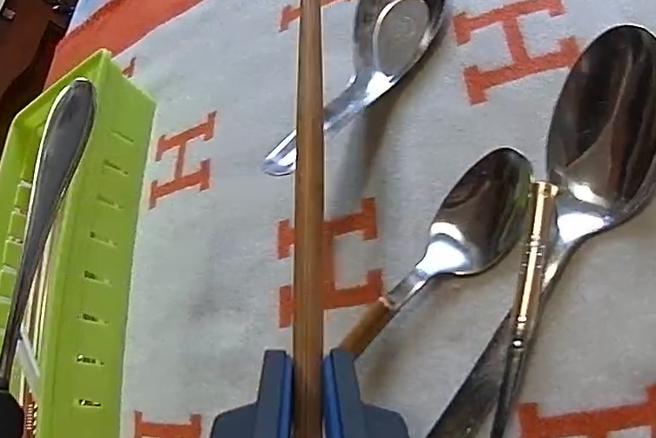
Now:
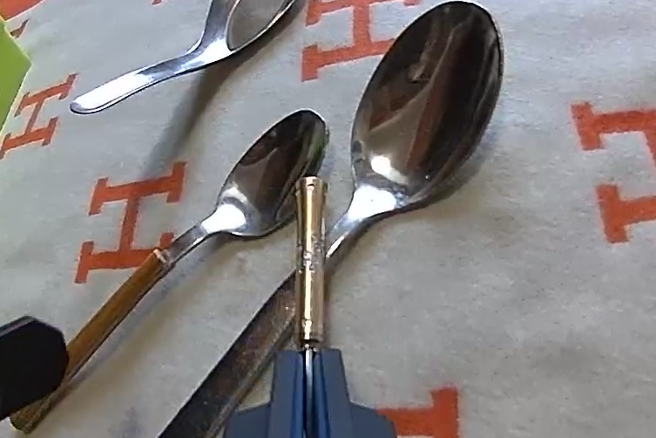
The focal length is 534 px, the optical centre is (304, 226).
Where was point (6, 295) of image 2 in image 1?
[197, 346]
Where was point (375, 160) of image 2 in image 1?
[577, 188]
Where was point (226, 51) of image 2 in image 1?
[387, 81]
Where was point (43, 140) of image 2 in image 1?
[200, 185]
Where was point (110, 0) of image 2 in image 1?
[227, 30]
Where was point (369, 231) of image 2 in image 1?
[576, 252]
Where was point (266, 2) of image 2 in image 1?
[406, 22]
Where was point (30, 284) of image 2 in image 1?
[225, 333]
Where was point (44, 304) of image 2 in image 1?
[249, 352]
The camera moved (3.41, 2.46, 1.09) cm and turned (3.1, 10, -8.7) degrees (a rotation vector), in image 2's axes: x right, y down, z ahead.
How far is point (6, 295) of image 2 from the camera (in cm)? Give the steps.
Match in image 1: (197, 346)
Lens distortion: too large to triangulate
Depth by eye ~ 19.8 cm
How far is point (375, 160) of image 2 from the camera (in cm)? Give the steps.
Match in image 1: (577, 188)
Lens distortion: too large to triangulate
Depth by eye ~ 14.3 cm
